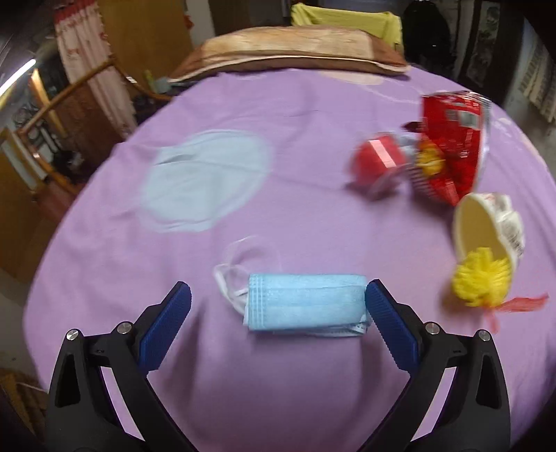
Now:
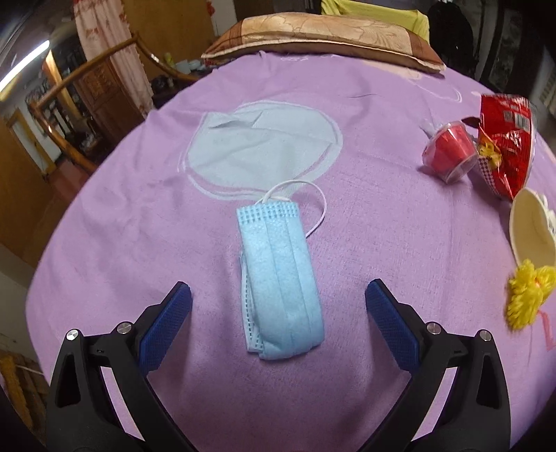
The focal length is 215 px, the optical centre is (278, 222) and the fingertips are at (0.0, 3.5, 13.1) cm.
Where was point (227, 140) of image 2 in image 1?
[173, 175]
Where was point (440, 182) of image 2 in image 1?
[366, 199]
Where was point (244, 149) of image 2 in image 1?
[185, 182]
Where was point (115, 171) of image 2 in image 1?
[88, 205]
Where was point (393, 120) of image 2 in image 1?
[330, 137]
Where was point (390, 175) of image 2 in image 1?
[309, 198]
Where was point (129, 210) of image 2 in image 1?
[99, 240]
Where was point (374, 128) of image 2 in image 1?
[306, 149]
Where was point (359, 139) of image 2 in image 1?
[287, 163]
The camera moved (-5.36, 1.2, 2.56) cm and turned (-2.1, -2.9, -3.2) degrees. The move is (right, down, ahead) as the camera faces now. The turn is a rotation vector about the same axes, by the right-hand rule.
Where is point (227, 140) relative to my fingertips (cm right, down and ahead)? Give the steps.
In image 1: (173, 175)
Lens distortion: too large to triangulate
Depth ~ 19.0 cm
Right of the camera ~ -4.9 cm
Down from the camera ~ -7.8 cm
Offset = (right, down, depth) - fingertips = (-4.9, -7.8, 19.0) - (0.0, 3.5, 13.1) = (-4.9, -11.3, 5.9) cm
Would the fingertips close on that exact spot? no
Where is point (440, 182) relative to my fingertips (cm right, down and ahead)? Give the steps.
In image 1: (366, 199)
Lens distortion: too large to triangulate
Depth ~ 14.7 cm
Right of the camera ~ 14.3 cm
Down from the camera ~ -3.6 cm
Offset = (right, down, depth) - fingertips = (14.3, -3.6, 14.7) - (0.0, 3.5, 13.1) = (14.3, -7.1, 1.6) cm
Would the fingertips close on that exact spot? no
